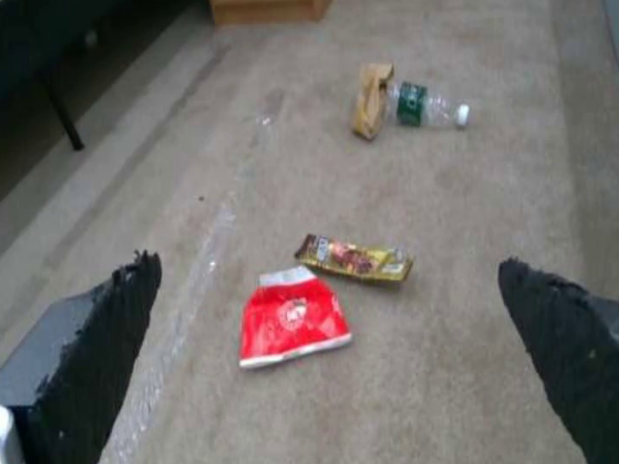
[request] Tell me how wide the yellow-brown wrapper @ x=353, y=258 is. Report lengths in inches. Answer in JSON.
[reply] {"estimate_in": 2.3}
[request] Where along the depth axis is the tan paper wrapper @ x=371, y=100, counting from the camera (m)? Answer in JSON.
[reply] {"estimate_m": 0.942}
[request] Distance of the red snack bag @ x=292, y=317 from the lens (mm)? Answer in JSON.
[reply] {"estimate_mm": 631}
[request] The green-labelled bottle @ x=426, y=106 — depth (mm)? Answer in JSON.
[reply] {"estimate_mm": 903}
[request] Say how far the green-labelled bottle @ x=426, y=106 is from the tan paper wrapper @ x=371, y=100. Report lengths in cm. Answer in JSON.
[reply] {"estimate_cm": 12.1}
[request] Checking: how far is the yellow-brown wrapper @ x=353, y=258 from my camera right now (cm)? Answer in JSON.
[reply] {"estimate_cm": 71.2}
